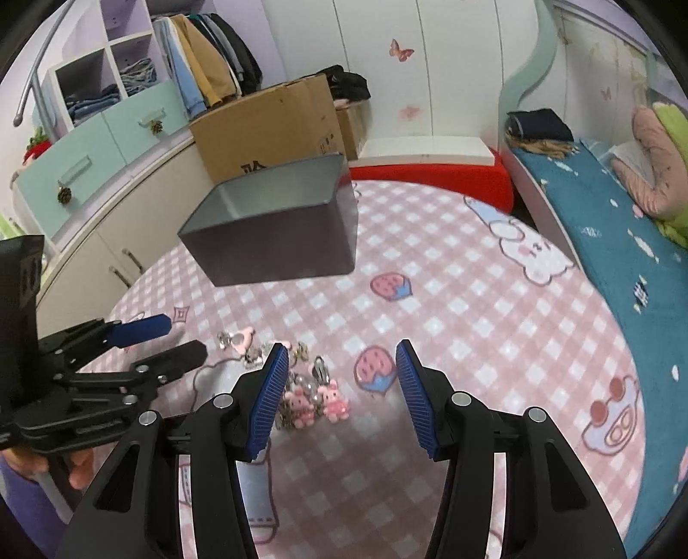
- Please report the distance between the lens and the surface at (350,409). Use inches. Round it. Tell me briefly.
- Maybe 6 inches.
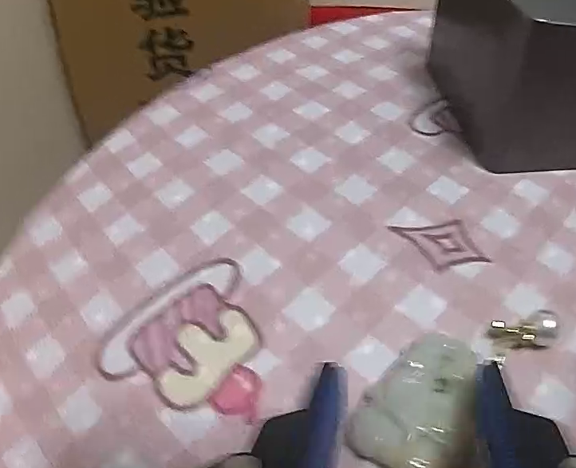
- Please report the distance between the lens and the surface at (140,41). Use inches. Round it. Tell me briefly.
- Maybe 32 inches.
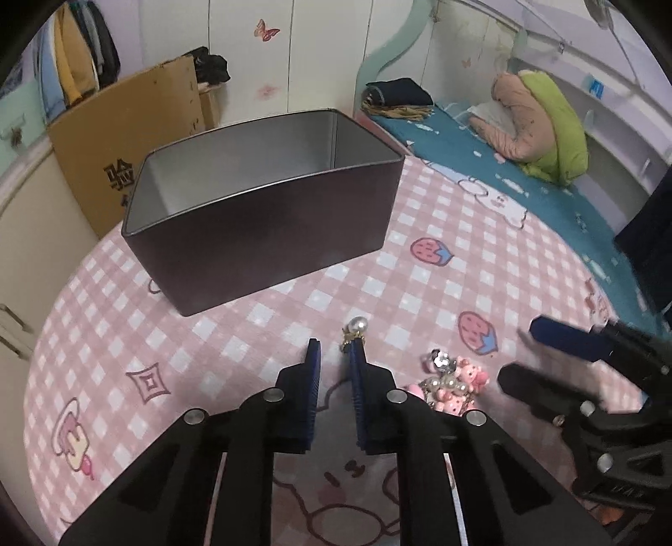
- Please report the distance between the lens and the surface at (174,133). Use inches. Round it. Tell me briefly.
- Maybe 20 inches.
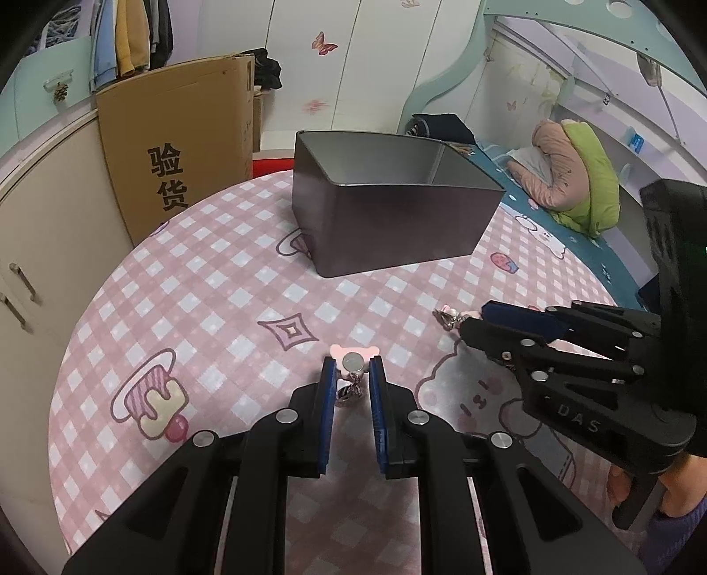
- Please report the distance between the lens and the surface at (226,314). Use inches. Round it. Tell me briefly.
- Maybe 6 inches.
